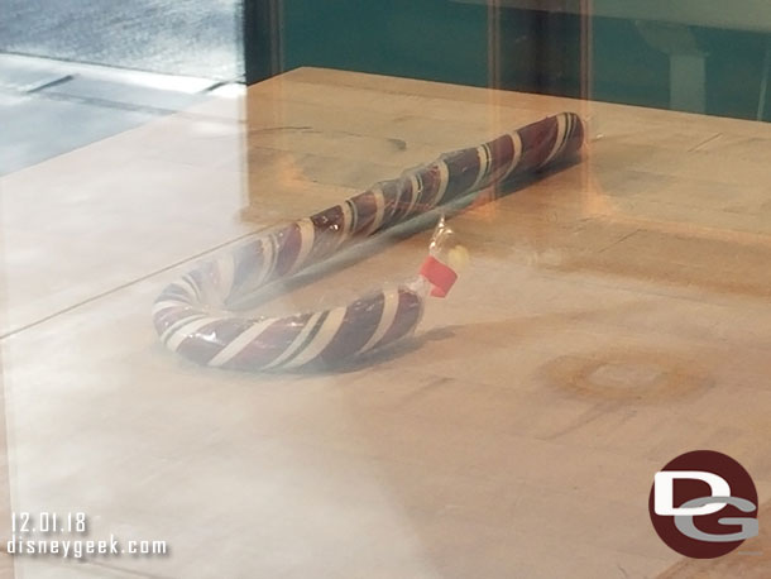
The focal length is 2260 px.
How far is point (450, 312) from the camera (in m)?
1.41
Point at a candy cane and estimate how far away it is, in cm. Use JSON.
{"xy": [320, 242], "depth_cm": 149.7}
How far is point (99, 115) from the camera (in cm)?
159.7
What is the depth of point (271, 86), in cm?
157.5
